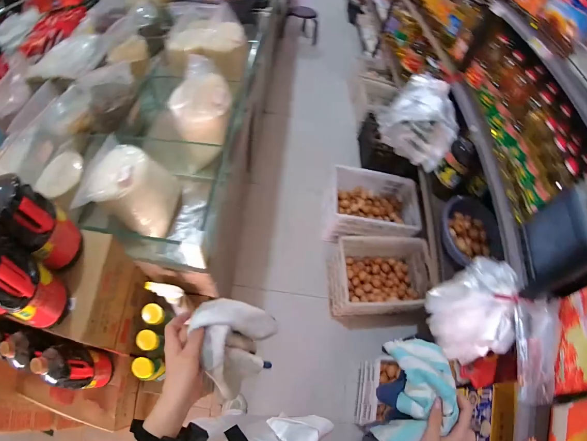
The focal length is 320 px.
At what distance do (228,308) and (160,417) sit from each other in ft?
0.60

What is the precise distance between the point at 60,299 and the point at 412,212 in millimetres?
1623

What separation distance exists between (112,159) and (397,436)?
823mm

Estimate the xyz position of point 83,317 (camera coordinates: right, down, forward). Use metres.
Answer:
(-0.409, 0.187, 0.504)

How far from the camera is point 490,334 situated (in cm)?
65.5

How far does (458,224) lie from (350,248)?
23.10 inches

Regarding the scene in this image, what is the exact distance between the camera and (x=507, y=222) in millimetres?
735

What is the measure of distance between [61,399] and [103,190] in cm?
62.2

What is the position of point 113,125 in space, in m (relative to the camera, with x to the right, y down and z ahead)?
(-0.504, -0.281, 0.774)

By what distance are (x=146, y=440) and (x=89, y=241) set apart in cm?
43.3

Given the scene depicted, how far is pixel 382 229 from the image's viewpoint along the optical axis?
1548 mm

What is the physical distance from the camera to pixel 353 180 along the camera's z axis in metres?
1.68

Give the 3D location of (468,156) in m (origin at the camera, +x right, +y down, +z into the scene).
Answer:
(0.702, -0.262, 1.117)

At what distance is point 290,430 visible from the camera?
1.500ft

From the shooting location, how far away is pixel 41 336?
569mm

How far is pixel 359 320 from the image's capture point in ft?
4.61

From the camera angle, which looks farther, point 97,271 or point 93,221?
point 93,221

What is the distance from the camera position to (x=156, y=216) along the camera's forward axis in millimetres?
739

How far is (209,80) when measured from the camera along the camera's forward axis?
2.553 ft
